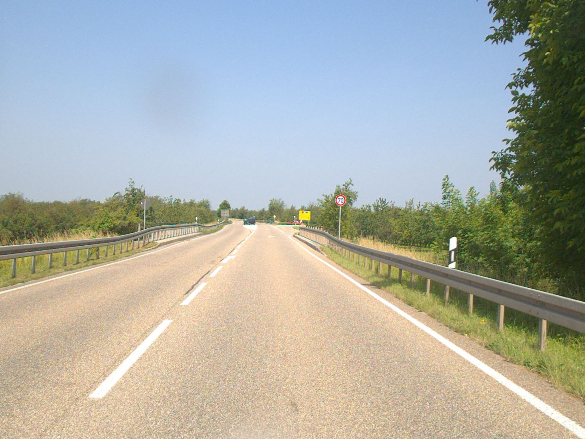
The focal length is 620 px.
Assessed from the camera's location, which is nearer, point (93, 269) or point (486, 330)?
point (486, 330)

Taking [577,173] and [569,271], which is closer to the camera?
[577,173]

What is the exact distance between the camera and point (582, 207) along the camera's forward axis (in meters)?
11.0

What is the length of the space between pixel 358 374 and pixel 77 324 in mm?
4522

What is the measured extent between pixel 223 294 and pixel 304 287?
2314mm

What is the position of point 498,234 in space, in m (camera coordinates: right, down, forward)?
(6.70, 0.46, 20.45)

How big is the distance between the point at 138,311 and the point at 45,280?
5760 millimetres

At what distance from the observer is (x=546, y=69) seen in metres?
12.7

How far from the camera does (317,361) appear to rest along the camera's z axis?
688 centimetres

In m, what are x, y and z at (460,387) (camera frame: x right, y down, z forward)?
(1.61, 1.54, 6.01)

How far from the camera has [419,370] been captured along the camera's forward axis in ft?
21.5

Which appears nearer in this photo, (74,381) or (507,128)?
(74,381)

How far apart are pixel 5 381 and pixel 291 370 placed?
2.77m

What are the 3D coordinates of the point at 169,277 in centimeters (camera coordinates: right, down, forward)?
(-332, 149, 1665)

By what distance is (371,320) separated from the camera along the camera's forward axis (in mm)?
9877

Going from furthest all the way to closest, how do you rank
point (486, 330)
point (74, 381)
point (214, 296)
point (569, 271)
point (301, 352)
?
point (569, 271), point (214, 296), point (486, 330), point (301, 352), point (74, 381)

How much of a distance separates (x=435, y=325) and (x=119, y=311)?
5113 mm

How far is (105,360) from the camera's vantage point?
6.70 metres

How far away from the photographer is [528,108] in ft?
38.3

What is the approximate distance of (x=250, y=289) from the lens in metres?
14.2

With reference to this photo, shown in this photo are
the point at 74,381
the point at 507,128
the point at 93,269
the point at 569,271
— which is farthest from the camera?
the point at 93,269

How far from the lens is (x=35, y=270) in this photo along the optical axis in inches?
649

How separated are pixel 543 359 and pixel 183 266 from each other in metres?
15.3
